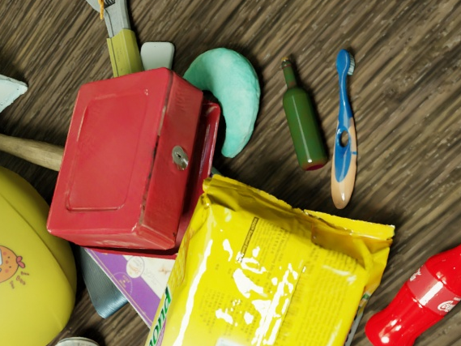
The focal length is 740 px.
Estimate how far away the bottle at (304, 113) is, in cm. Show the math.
Edge pixels: (283, 58), (316, 169)
Physical size across the view: about 10.1 cm
Size in pixels = sqrt((316 - 283)^2 + (169 - 58)^2) = 116 px
Depth = focal length * physical size / size in pixels = 740 * 10.1 / 116 = 64.4 cm
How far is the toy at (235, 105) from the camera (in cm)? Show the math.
Edge pixels: (201, 53), (246, 144)
Physical size across the view: about 9.7 cm
Size in pixels = sqrt((246 - 201)^2 + (144 - 53)^2) = 102 px
Depth = focal length * physical size / size in pixels = 740 * 9.7 / 102 = 70.4 cm
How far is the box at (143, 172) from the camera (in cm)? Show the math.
Edge pixels: (157, 68), (115, 250)
Physical size across the view: about 17.1 cm
Size in pixels = sqrt((157 - 115)^2 + (250 - 68)^2) = 187 px
Depth = focal length * physical size / size in pixels = 740 * 17.1 / 187 = 67.7 cm
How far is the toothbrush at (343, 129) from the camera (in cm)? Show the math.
Edge pixels: (348, 50), (341, 209)
Physical size across the view: about 13.4 cm
Size in pixels = sqrt((348 - 341)^2 + (209 - 50)^2) = 159 px
Depth = focal length * physical size / size in pixels = 740 * 13.4 / 159 = 62.4 cm
